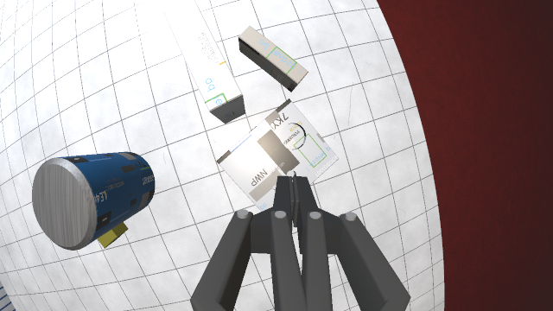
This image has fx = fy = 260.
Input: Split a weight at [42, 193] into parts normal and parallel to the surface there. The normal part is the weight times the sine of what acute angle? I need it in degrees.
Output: 90
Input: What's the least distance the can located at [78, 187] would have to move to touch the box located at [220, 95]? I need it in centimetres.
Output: 9.1
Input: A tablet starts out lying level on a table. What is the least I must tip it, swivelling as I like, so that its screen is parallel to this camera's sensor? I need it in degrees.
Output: 6
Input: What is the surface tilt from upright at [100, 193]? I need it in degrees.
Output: 0
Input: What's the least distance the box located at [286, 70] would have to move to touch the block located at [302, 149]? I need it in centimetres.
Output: 1.3
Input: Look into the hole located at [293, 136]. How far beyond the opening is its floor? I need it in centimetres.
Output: 0.8
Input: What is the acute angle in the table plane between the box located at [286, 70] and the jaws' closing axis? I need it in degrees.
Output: 37
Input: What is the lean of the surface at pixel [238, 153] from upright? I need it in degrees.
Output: 90
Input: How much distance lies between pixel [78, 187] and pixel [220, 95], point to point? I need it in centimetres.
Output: 11.0
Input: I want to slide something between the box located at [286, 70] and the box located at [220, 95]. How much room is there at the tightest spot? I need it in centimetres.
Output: 2.4
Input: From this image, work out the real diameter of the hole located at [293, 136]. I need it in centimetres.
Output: 2.5
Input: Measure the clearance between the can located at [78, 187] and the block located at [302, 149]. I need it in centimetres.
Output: 7.3
